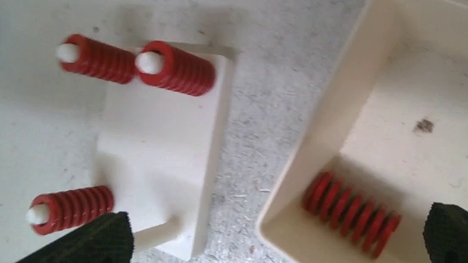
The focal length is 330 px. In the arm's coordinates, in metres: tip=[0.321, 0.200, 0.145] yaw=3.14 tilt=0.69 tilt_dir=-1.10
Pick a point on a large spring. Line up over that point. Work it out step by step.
Large spring: pixel (352, 215)
Spot straight below the gripper: (341, 187)
Offset right in the picture ≈ 0.007 m
Offset up in the picture ≈ -0.015 m
Picture right, in the arm's axes = (cos(yaw), sin(yaw)) = (cos(3.14), sin(3.14)) = (-1.000, 0.002)
Picture up, in the arm's axes = (-sin(yaw), cos(yaw)) = (-0.002, -1.000)
Move = offset right × picture right + offset up × picture up = 0.007 × (-1.000, 0.002) + (-0.015) × (-0.002, -1.000) = (-0.007, 0.015) m
Target = tip + move = (0.321, 0.200) + (-0.007, 0.015) = (0.314, 0.215) m
Length of the move = √((-0.007)² + 0.015²) = 0.017 m
Already lined up (within 0.02 m)? 0.017 < 0.02, so yes
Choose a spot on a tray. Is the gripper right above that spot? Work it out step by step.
Tray: pixel (340, 120)
Spot straight below the gripper: (341, 187)
Offset right in the picture ≈ 0.003 m
Offset up in the picture ≈ 0.040 m
Picture right, in the arm's axes = (cos(yaw), sin(yaw)) = (cos(3.14), sin(3.14)) = (-1.000, 0.002)
Picture up, in the arm's axes = (-sin(yaw), cos(yaw)) = (-0.002, -1.000)
Move = offset right × picture right + offset up × picture up = 0.003 × (-1.000, 0.002) + 0.040 × (-0.002, -1.000) = (-0.003, -0.040) m
Target = tip + move = (0.321, 0.200) + (-0.003, -0.040) = (0.318, 0.160) m
Length of the move = √((-0.003)² + (-0.040)²) = 0.040 m
Lined up (within 0.02 m)? 0.040 ≥ 0.02, so no
